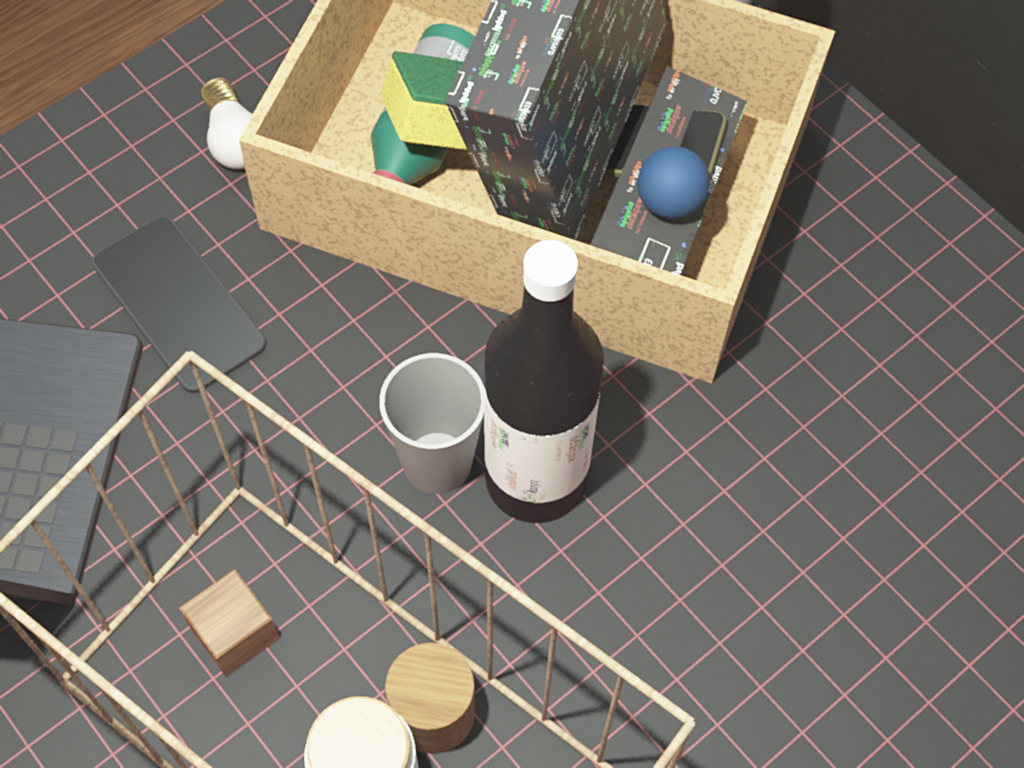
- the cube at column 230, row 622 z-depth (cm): 105
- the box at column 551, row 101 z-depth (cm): 103
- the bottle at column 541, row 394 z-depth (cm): 96
